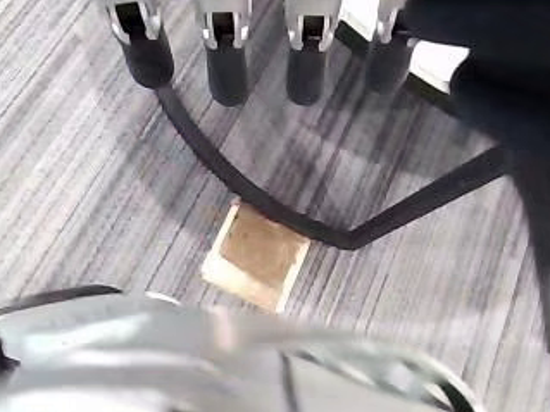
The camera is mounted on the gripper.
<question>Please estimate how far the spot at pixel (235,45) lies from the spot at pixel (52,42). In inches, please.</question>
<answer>21.0in</answer>
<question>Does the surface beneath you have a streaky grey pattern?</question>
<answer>Yes, it does.</answer>
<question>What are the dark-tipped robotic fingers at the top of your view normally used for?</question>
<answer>They are normally used for gripping and handling objects.</answer>
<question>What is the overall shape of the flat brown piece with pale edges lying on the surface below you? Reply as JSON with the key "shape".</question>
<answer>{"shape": "roughly square"}</answer>
